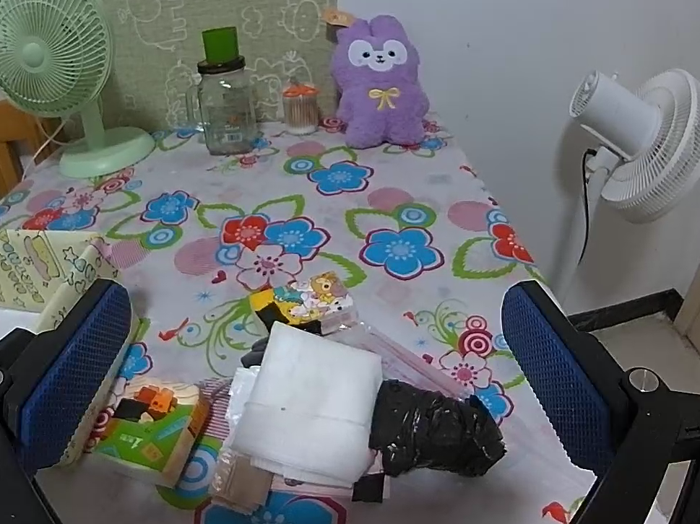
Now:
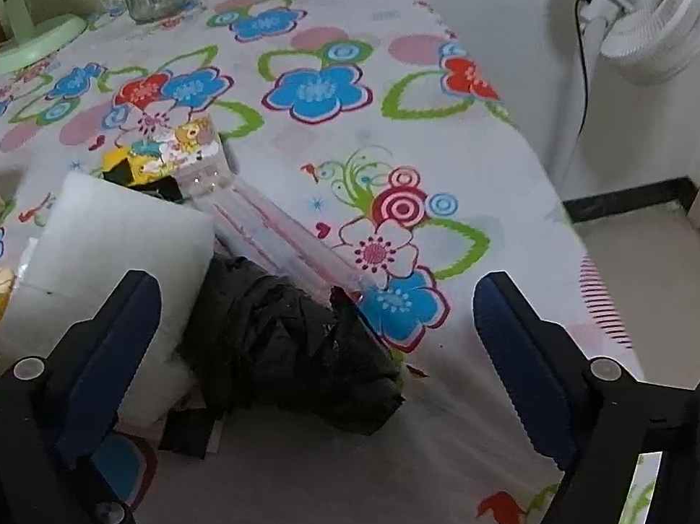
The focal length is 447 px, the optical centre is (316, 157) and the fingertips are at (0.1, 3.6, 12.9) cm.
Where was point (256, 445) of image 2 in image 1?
[412, 491]
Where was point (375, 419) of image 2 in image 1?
[486, 468]
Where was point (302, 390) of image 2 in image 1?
[451, 455]
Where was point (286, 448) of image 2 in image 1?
[431, 491]
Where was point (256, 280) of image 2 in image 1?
[421, 395]
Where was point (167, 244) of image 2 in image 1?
[359, 375]
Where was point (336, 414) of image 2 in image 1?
[469, 467]
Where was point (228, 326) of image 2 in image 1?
[407, 422]
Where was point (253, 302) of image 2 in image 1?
[426, 407]
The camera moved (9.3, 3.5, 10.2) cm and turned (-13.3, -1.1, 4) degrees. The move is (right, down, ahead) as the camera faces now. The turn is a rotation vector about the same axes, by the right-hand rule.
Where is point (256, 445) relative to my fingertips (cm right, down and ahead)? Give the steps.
Same point in image 1: (412, 491)
Lens distortion: too large to triangulate
Depth ≈ 13.6 cm
Right of the camera ≈ -2.1 cm
Down from the camera ≈ 10.5 cm
Offset = (right, down, depth) − fingertips = (-2.1, 10.5, 13.6) − (0.1, 3.6, 12.9) = (-2.2, 6.9, 0.7) cm
Would closing now pinch that exact spot? no
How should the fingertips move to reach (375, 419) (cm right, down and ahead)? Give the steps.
Same point in image 1: (486, 468)
Lens distortion: too large to triangulate
Depth ≈ 11.6 cm
Right of the camera ≈ 1.8 cm
Down from the camera ≈ 7.9 cm
Offset = (right, down, depth) − fingertips = (1.8, 7.9, 11.6) − (0.1, 3.6, 12.9) = (1.7, 4.3, -1.3) cm
Would closing now pinch that exact spot? no
